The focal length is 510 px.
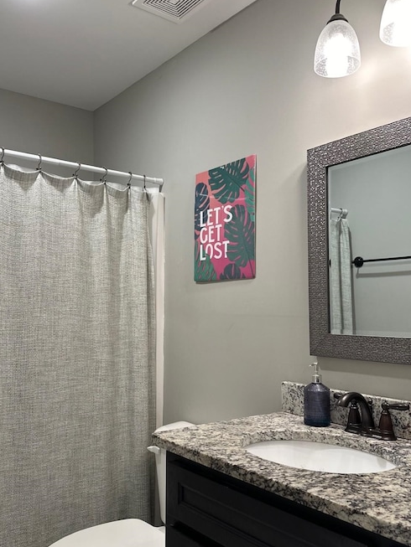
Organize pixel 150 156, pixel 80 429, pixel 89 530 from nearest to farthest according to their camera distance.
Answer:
pixel 89 530 → pixel 80 429 → pixel 150 156

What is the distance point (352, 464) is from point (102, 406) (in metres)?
1.26

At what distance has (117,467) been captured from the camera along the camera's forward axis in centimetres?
232

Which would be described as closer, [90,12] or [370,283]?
[370,283]

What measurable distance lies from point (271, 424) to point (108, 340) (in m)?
1.00

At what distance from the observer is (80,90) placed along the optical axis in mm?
2920

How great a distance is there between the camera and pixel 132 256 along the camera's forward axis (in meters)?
2.43

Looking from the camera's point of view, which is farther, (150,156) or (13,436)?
(150,156)

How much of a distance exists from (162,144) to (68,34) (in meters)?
0.64

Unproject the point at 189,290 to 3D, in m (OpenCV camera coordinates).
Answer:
(-0.07, 0.08, 2.36)

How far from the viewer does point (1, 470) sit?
79.3 inches

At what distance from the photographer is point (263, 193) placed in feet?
6.52

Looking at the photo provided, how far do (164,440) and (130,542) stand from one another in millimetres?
645

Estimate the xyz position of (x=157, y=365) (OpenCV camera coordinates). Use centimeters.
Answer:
(-24, 45, 250)

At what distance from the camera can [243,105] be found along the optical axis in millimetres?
2105

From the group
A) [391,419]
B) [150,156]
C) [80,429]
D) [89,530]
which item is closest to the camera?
[391,419]

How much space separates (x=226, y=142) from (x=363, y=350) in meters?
1.07

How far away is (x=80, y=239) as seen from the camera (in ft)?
7.52

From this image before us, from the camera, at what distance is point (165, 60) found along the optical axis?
2.58 metres

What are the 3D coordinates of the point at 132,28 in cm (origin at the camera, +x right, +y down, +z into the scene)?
(-32, -107, 227)

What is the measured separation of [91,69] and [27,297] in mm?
1287

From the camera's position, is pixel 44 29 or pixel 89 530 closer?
pixel 89 530

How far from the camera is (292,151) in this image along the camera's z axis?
1.88m
